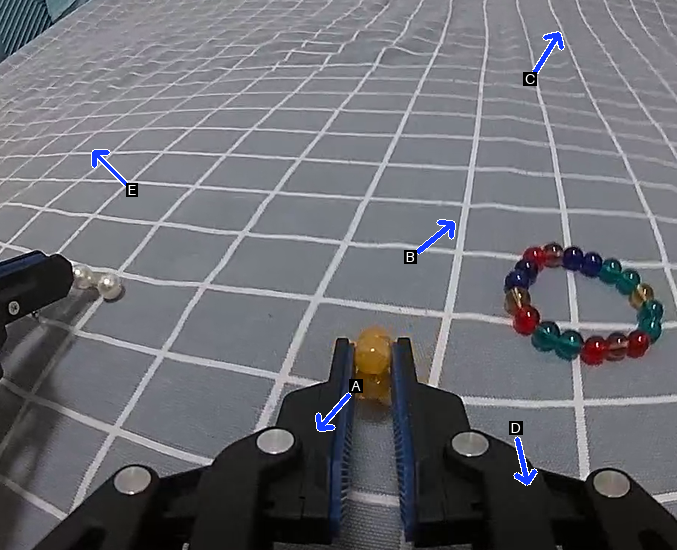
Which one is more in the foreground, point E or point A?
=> Point A.
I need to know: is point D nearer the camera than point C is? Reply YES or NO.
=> YES.
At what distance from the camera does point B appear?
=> 8.2 inches.
